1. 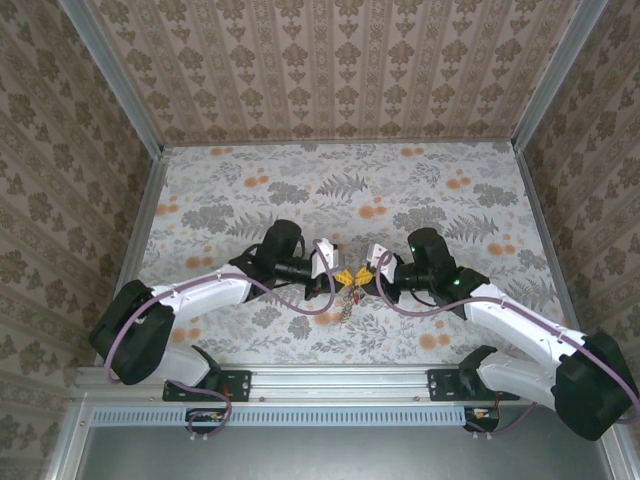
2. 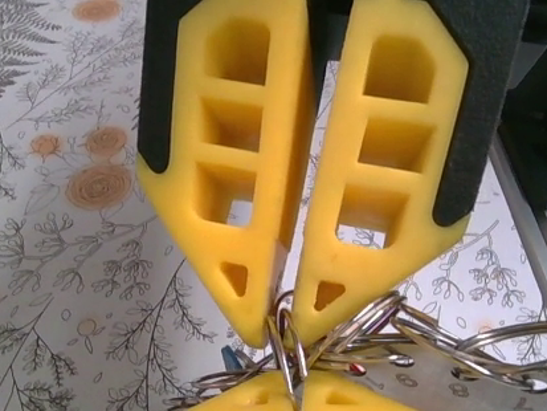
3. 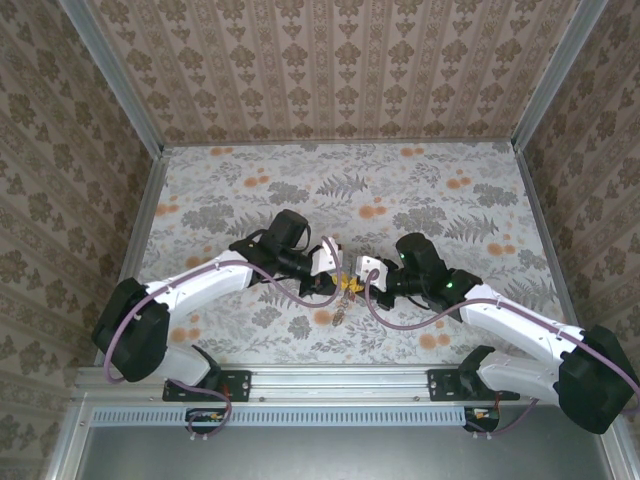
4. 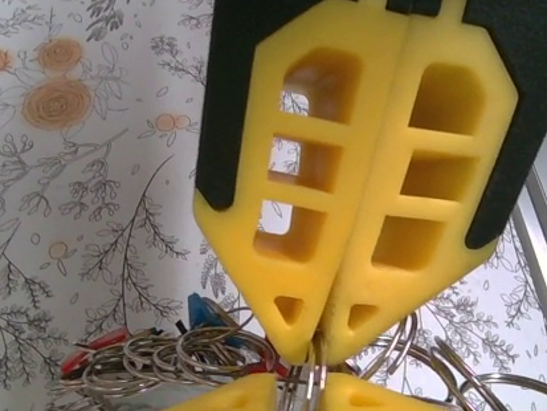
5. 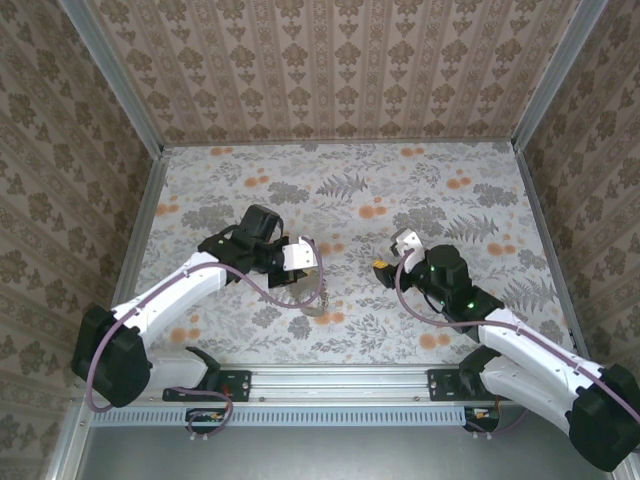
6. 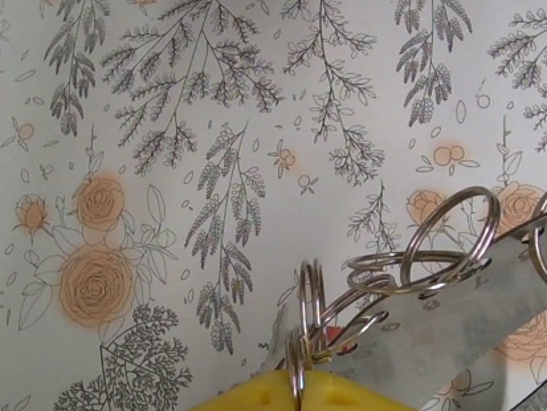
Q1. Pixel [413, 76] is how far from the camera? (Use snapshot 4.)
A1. 0.073m

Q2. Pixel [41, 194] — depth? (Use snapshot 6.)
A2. 0.274m

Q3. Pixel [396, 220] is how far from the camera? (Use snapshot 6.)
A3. 0.230m

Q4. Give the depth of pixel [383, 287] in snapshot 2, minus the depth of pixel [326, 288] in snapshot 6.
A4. -0.143m

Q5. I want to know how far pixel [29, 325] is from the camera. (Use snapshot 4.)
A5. 0.239m

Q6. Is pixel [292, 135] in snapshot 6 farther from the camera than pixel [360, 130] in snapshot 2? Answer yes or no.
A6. yes

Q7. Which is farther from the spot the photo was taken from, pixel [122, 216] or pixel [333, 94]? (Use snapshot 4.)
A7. pixel [122, 216]

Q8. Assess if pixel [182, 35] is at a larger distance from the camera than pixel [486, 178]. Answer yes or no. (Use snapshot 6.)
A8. yes

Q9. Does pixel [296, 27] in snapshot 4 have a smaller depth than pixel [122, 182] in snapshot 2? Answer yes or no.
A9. yes

